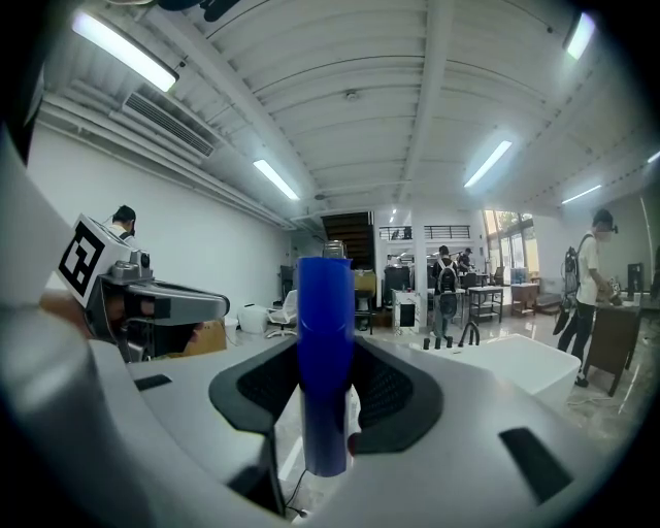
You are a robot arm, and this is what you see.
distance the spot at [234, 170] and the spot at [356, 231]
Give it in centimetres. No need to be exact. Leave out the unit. 337
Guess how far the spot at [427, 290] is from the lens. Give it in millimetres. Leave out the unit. 2984
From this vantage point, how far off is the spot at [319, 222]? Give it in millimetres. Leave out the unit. 4594
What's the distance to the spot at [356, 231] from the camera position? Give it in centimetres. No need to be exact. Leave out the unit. 448
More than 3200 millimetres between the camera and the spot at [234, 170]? no
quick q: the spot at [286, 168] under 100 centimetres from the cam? no
